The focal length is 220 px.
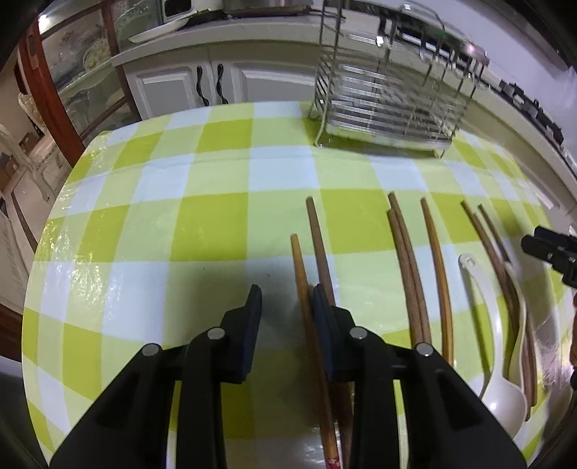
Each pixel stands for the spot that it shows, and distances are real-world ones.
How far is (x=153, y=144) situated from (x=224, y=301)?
0.203m

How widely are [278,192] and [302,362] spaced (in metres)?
0.122

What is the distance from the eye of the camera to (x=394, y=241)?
0.504 ft

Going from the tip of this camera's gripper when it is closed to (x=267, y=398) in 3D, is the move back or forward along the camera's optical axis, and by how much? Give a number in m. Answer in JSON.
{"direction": "back", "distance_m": 0.030}

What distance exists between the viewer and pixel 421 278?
138 mm

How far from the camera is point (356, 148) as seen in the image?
20.5 cm

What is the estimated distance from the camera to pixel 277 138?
20.7cm

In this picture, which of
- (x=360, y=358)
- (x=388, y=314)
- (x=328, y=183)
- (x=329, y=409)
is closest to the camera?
(x=360, y=358)

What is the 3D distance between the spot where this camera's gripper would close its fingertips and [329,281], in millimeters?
28

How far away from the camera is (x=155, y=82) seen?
1.512 feet

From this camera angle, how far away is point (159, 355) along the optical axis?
6.0 centimetres

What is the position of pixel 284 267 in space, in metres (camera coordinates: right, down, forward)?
(-0.002, 0.019, 0.141)

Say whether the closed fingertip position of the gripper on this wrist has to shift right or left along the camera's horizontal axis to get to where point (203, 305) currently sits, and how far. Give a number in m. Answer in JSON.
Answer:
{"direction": "left", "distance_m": 0.052}

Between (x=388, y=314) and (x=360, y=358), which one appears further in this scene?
(x=388, y=314)

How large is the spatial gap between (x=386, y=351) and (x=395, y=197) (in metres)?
0.142

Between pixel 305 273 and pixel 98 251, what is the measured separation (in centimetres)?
17.5

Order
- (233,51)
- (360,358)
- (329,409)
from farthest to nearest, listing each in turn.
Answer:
(233,51) → (329,409) → (360,358)

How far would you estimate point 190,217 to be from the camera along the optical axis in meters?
0.158

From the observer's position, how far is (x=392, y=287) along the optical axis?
0.135 meters

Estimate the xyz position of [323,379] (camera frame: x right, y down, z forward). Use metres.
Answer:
(0.020, 0.079, 0.105)

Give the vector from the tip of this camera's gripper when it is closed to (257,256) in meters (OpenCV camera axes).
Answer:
(-0.020, -0.022, 0.013)

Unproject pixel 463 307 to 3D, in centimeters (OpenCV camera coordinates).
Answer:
(13.5, 5.4, 12.6)

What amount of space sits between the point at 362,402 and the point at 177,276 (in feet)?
0.429

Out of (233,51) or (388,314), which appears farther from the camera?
(233,51)

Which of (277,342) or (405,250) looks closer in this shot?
(277,342)

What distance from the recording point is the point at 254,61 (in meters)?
0.372

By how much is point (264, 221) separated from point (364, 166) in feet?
0.360
